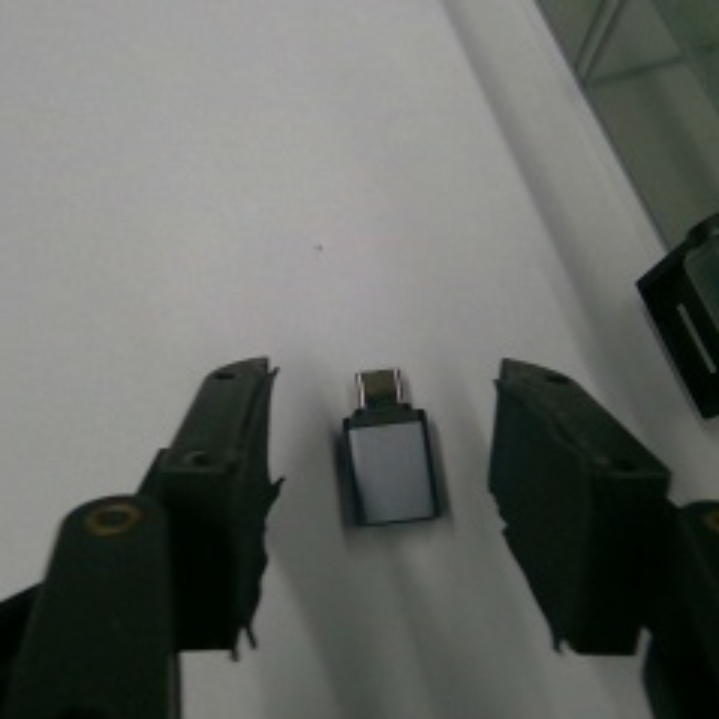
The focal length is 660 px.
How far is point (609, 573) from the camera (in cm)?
6.8
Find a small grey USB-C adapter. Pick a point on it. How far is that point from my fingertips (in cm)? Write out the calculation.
Where the fingertips would meet: pixel (369, 399), depth ~ 11.2 cm
Small grey USB-C adapter: pixel (392, 476), depth ~ 10.8 cm
Forward = object depth - fingertip depth = 10.8 - 11.2 = -0.4 cm
Right of the fingertips ~ 0.4 cm
Down from the fingertips ~ 1.3 cm
Straight-line distance = sqrt(forward**2 + right**2 + down**2) = sqrt((-0.4)**2 + 0.4**2 + 1.3**2) = 1.4 cm
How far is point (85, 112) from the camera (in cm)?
14.0
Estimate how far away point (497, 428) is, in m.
0.089
